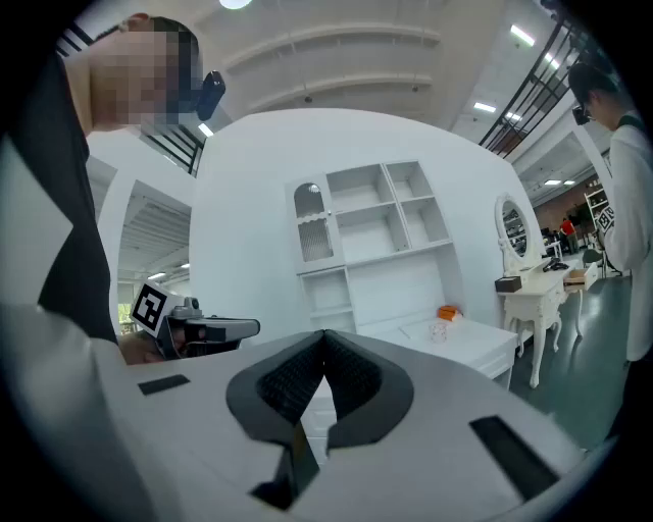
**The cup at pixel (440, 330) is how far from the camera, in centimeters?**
That's 62.2 cm.

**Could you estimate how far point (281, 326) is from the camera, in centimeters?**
Looks like 110.9 cm.

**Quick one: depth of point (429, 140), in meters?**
1.173 m.

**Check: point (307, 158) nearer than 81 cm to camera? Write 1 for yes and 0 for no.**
0

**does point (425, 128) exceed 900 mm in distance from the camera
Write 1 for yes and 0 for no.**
1

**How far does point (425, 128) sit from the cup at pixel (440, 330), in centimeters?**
It comes to 192.5 cm.

